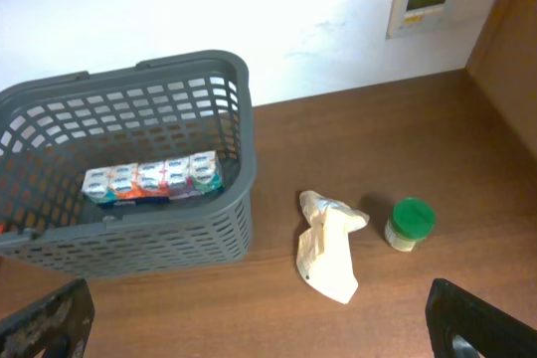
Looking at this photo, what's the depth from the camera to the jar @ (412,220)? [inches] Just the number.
20.6

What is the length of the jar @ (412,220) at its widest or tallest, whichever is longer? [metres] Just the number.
0.092

